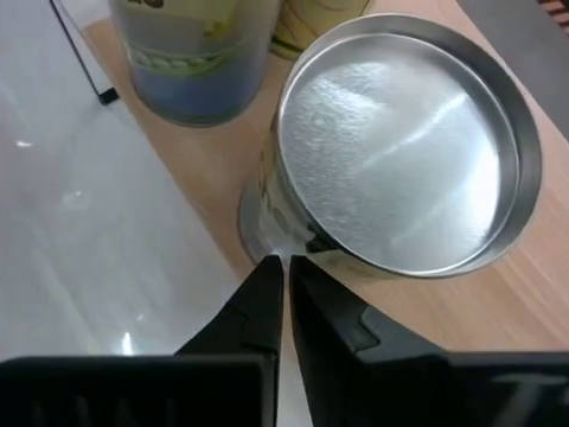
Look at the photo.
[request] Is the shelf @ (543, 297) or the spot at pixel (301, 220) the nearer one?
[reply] the spot at pixel (301, 220)
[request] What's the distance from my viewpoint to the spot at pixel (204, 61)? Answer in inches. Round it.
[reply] ~5 inches
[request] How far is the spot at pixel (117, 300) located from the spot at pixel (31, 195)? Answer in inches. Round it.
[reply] ~4 inches
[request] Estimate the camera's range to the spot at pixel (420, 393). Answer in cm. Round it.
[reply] ~4 centimetres
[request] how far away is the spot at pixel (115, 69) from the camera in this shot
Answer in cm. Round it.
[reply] ~19 centimetres
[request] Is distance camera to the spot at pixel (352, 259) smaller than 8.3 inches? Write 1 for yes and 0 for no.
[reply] 1
